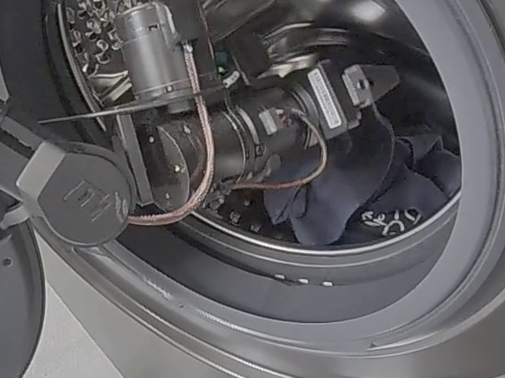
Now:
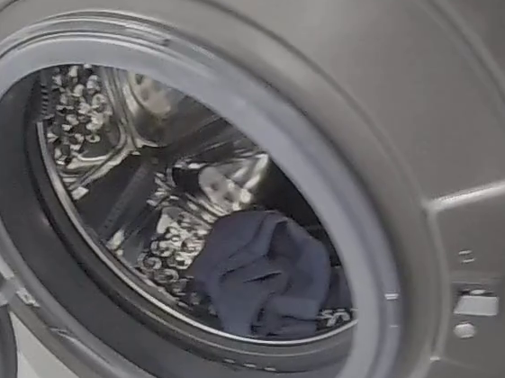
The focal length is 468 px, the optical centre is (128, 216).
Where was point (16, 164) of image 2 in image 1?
[35, 54]
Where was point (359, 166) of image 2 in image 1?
out of view
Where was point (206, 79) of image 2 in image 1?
out of view
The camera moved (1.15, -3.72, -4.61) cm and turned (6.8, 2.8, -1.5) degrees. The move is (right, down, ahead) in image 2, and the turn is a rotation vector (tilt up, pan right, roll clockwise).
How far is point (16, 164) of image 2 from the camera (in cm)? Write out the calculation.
In image 1: (35, 54)
Lens distortion: too large to triangulate
Depth by eye ~ 37.9 cm
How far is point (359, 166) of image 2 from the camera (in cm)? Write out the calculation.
In image 1: out of view, so can't triangulate
Depth by eye ~ 17.1 cm
